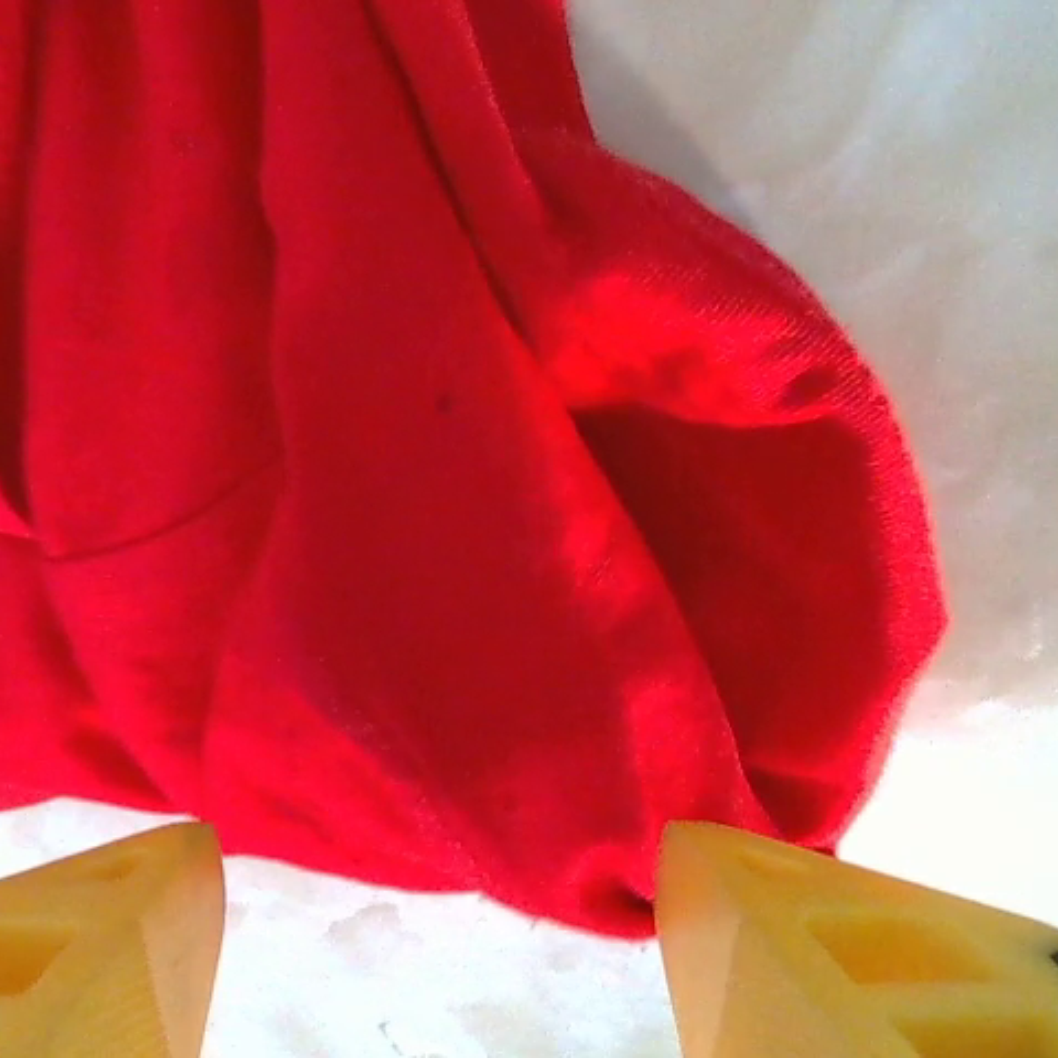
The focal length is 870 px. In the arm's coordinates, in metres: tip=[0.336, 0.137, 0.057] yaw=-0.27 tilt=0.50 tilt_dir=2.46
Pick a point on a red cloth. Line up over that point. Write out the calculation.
Red cloth: at (254, 439)
Where the gripper would land: (527, 757)
Error right in the image ~ -0.046 m
Error up in the image ~ 0.039 m
Image right, in the arm's axes = (cos(yaw), sin(yaw)) = (cos(-0.27), sin(-0.27)) = (0.964, -0.267)
Image up, in the arm's axes = (-sin(yaw), cos(yaw)) = (0.267, 0.964)
Move = error right * image right + error up * image up = -0.046 * (0.964, -0.267) + 0.039 * (0.267, 0.964) = (-0.034, 0.050) m
Target = tip + move = (0.336, 0.137) + (-0.034, 0.050) = (0.302, 0.187) m
Distance to move = sqrt((-0.034)**2 + 0.050**2) = 0.060 m
Already lined up (within 0.02 m)? 0.060 >= 0.02, so no
